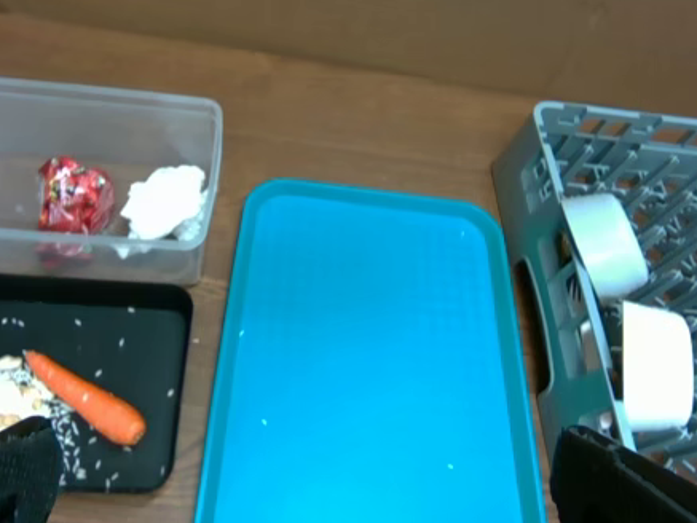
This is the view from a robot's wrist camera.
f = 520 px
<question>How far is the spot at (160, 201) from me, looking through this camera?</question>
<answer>0.531 meters</answer>
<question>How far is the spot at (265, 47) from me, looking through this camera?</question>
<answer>0.735 meters</answer>
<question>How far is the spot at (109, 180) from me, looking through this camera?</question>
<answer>0.535 meters</answer>
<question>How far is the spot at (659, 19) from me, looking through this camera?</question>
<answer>0.683 meters</answer>
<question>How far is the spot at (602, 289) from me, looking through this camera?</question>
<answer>0.509 meters</answer>
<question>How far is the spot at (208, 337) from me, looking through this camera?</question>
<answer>0.506 meters</answer>
